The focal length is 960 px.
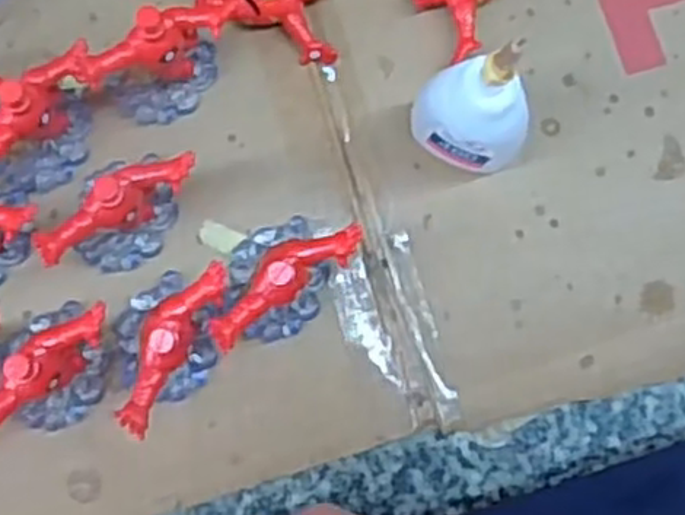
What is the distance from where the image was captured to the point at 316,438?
307mm

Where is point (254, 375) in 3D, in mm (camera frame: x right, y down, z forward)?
(-28, 37, 309)

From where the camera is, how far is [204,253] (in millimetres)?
312

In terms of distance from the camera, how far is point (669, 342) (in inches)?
12.31

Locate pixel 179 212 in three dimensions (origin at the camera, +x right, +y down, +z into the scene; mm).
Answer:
(-53, -15, 313)

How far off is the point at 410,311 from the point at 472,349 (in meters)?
0.02

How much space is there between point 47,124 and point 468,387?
154mm

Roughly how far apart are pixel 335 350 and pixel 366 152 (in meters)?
0.07

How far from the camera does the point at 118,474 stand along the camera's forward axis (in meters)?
0.30

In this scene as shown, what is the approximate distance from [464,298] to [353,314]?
0.119 feet

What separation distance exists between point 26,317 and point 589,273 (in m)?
0.18

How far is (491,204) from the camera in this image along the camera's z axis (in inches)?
12.43

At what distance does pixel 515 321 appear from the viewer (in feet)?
1.02

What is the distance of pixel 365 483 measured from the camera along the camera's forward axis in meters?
0.31

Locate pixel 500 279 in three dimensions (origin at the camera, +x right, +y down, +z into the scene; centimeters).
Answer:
(5.1, 0.7, 31.3)

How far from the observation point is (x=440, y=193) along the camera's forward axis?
317mm

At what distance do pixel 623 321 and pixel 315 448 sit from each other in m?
0.11

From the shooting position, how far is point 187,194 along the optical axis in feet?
1.03
